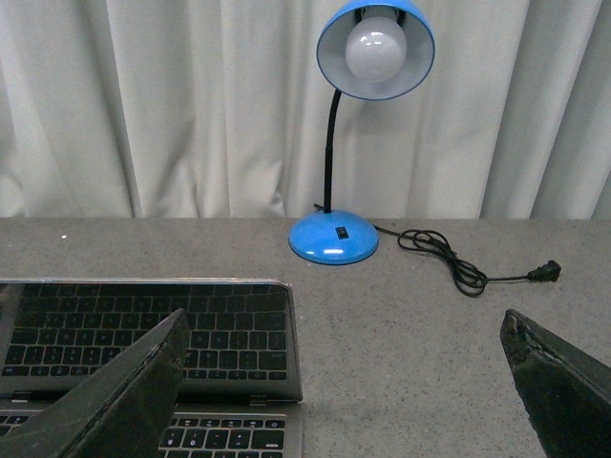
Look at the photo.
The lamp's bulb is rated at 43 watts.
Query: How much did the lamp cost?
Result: Can't tell from the photo.
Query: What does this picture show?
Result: A blue desk lamp with a bundled black cord stands on a grey-brown surface in front of a pale curtain, with black keys in a grey frame at the lower left and dark gripper fingers at the sides.
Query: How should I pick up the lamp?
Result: Hold it by its base and keep clear of the bulb.
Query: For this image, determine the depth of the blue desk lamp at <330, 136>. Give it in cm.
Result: Roughly 55.8 centimeters.
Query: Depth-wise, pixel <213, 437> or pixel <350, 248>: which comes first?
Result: Pixel <213, 437>, it seems.
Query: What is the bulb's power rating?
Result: The bulb is rated at 43 watts.
